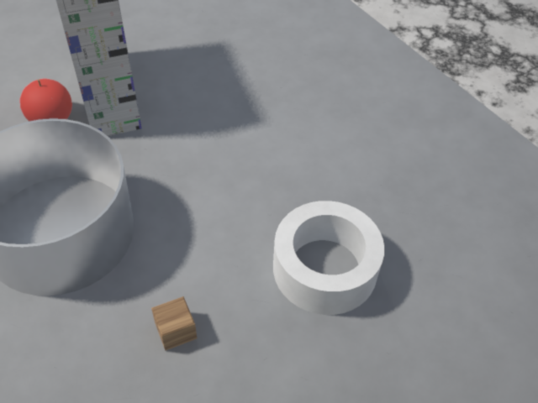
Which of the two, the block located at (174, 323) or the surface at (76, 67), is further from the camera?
the surface at (76, 67)
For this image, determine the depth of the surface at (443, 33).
79 inches
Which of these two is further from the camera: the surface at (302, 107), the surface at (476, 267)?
the surface at (302, 107)
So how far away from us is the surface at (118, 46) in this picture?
28 inches
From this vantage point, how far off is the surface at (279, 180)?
31 inches
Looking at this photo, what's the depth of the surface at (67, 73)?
35 inches
